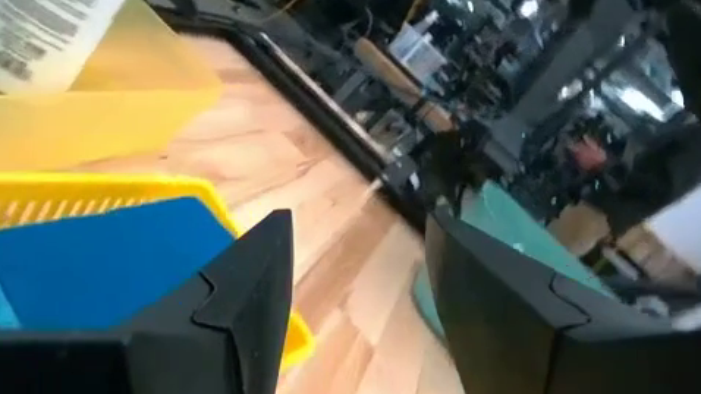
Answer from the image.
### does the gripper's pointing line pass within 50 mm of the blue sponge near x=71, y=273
no

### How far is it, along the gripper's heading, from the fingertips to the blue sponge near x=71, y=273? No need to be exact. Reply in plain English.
38 mm.

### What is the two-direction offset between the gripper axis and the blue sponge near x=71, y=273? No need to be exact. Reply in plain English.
It's 95 mm to the left and 39 mm down in the gripper's frame.

